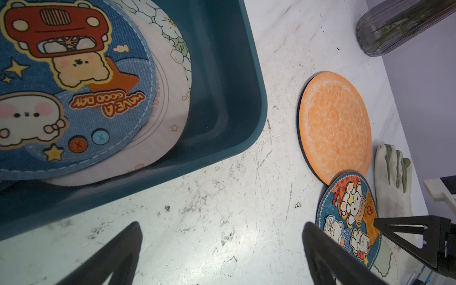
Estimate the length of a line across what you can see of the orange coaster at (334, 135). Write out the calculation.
Physical span ≈ 18.1 cm
Edges: (319, 74), (345, 171)
Span in the image = √((345 - 319)² + (171 - 74)²) = 100 px
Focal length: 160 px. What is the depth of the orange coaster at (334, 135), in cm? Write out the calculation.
Distance from the camera = focal length × physical span / span in the image = 160 × 18.1 / 100 = 29.0 cm
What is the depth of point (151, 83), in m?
0.17
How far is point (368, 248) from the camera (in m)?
0.31
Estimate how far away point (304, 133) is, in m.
0.27
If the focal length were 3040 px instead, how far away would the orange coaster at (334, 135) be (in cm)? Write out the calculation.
Distance from the camera = focal length × physical span / span in the image = 3040 × 18.1 / 100 = 550.2 cm
